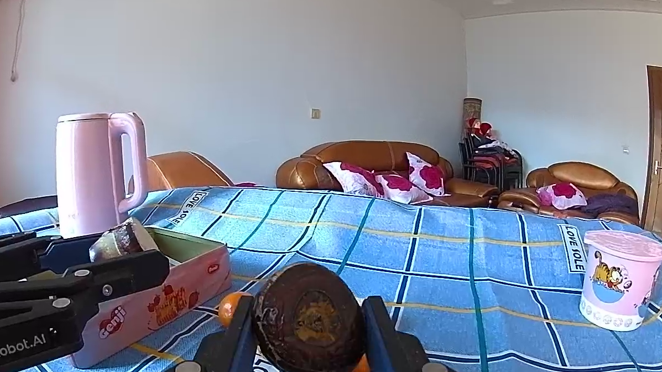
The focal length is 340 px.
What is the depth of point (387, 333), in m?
0.090
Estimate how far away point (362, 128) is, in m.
3.257
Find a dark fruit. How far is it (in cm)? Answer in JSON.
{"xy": [309, 323], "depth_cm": 10.1}
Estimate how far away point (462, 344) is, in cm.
23.8
